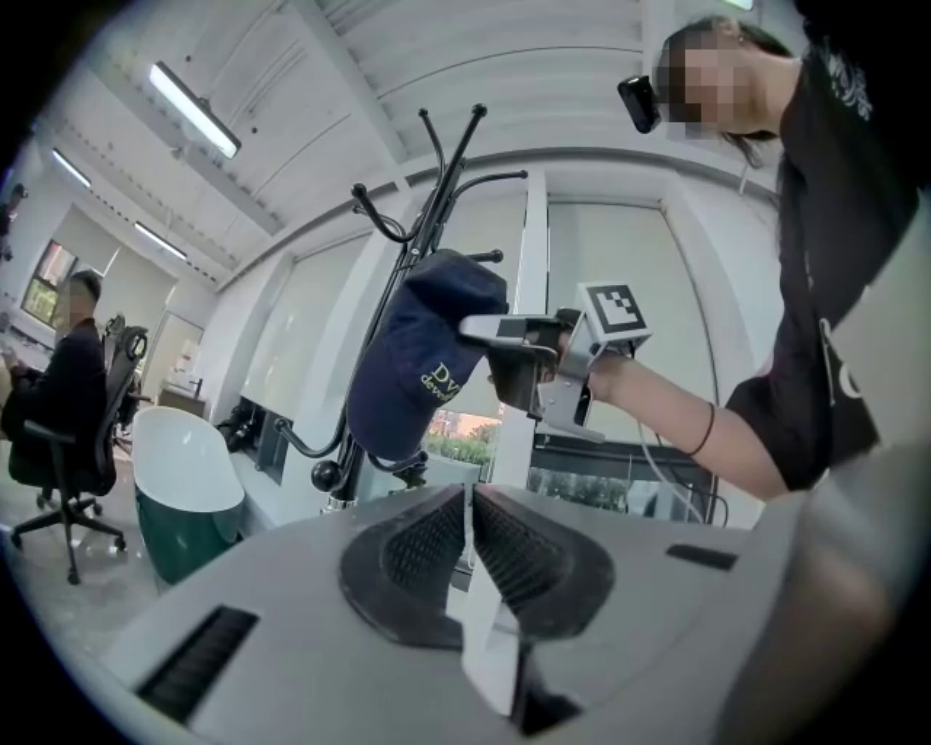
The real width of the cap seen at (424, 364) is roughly 11.1 cm.
